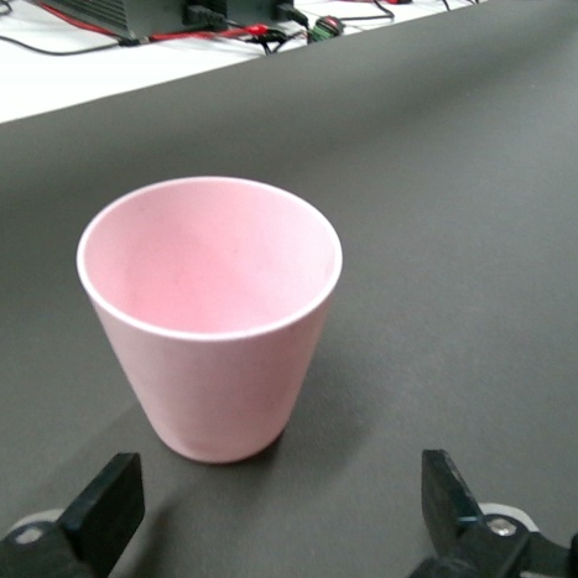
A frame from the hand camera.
With respect to the gripper tips, the lateral displacement of the pink cup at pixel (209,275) is 30 mm left.
